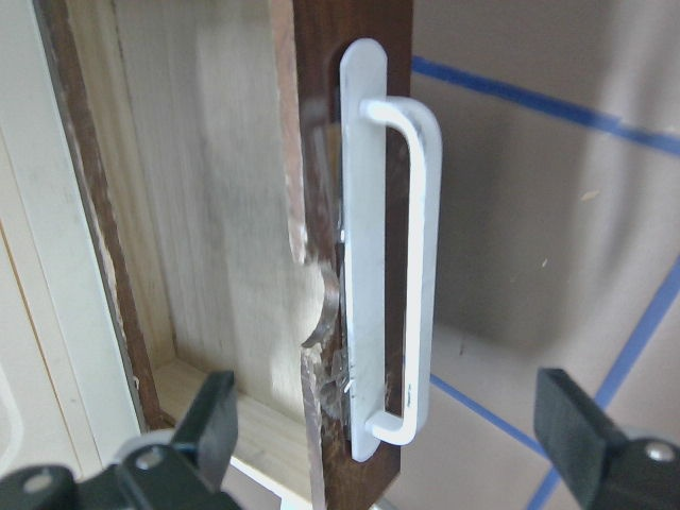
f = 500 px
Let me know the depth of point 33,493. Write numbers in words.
nine centimetres
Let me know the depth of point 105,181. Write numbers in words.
twenty-six centimetres
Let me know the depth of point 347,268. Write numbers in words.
twenty-one centimetres
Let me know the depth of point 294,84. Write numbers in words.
sixteen centimetres
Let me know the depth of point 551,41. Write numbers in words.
twenty-eight centimetres
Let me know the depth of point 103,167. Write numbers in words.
twenty-six centimetres
